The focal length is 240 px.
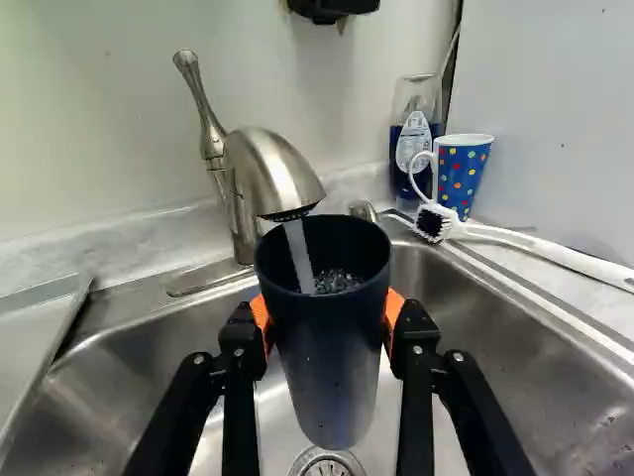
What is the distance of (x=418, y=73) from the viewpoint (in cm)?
46.4

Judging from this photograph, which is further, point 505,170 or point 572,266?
point 505,170

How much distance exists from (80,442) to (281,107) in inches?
20.63

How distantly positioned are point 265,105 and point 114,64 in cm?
19.8

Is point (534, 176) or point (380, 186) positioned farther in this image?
point (380, 186)

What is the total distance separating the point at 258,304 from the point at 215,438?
1.171 feet

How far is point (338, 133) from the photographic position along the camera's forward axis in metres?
0.457

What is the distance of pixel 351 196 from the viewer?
1.637ft

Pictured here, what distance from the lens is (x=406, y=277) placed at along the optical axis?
0.422 m

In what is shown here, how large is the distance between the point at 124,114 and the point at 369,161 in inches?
16.53

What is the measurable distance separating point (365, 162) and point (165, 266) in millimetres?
430

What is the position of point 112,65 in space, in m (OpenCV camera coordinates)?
(-0.278, -0.235, 0.298)

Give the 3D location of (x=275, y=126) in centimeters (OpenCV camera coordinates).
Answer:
(-8.7, -20.8, 40.9)

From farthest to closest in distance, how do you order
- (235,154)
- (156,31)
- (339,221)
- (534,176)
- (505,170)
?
(505,170) > (534,176) > (156,31) > (235,154) > (339,221)

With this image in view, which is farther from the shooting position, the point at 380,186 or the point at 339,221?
the point at 380,186

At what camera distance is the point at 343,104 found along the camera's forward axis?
1.427ft

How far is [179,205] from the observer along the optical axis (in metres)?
0.394

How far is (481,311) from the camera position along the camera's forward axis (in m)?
0.326

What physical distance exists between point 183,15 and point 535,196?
55.6cm

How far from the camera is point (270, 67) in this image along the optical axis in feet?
1.204

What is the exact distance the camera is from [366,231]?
143 mm

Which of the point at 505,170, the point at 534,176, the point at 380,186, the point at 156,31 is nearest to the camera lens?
the point at 156,31

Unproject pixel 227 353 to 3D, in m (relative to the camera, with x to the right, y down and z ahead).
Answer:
(-0.050, 0.054, 0.121)
